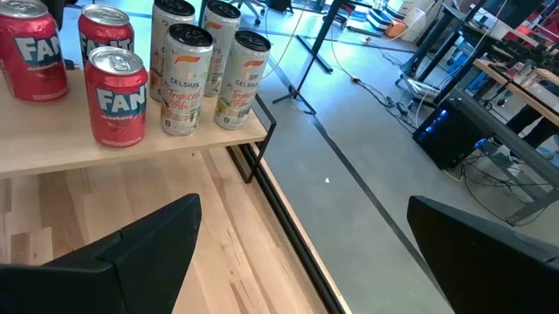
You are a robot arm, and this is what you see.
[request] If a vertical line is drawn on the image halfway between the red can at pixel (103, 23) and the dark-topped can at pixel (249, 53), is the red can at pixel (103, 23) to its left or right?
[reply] Left
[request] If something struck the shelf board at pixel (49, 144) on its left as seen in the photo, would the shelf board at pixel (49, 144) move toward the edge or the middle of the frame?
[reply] The middle
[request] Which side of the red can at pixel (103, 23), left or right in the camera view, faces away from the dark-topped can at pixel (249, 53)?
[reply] Left
